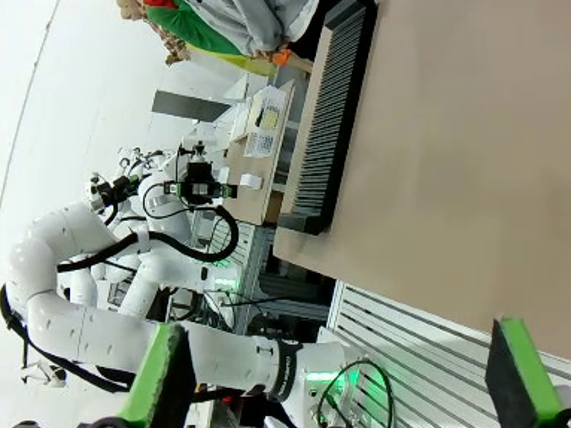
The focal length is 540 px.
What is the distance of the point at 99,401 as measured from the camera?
198.89 inches

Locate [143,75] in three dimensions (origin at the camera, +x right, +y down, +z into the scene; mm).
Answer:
(-1465, -1399, 5246)

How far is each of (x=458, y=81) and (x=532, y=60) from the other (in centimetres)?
14.3

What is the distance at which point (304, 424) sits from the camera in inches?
41.92

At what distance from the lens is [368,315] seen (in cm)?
106.5

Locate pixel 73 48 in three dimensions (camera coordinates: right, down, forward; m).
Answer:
(-2.155, -1.629, 4.949)

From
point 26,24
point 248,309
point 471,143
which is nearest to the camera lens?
point 471,143

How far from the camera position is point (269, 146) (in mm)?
2185

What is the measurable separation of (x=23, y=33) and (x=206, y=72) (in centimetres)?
197.8

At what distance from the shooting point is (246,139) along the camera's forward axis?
246.0 centimetres

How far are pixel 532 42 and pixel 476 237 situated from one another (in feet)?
0.738

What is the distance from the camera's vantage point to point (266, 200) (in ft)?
7.047

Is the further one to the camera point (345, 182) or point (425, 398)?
point (345, 182)

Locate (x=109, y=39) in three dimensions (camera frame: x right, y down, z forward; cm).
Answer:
(-181.2, -174.3, 506.6)

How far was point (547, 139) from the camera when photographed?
47.9 centimetres

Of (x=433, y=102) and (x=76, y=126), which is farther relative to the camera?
(x=76, y=126)

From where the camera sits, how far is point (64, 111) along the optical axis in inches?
196.85

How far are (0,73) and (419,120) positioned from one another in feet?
16.891

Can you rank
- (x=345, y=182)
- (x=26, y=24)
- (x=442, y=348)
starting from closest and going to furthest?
(x=442, y=348), (x=345, y=182), (x=26, y=24)

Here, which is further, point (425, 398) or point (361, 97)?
point (361, 97)

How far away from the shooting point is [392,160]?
789mm

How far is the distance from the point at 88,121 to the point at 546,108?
5.189 metres

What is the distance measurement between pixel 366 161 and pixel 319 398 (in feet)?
1.617
